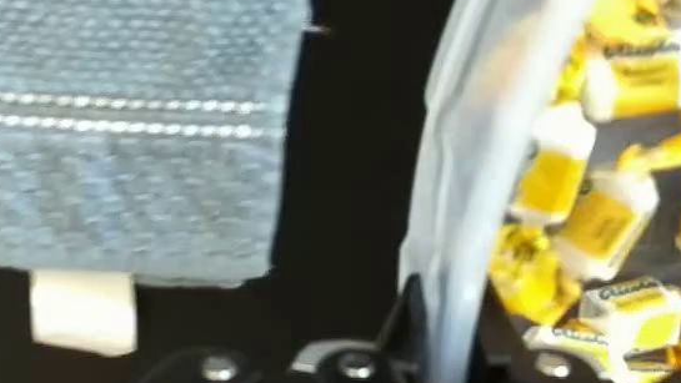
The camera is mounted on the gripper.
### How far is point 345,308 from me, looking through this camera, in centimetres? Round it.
Close to 33 cm.

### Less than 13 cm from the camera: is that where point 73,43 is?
nope

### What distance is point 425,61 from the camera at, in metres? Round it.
Looks like 0.28 m.

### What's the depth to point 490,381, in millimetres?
I'd estimate 136 mm.

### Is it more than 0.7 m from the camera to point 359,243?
nope

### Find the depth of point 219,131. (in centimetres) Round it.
I'd estimate 29 cm.

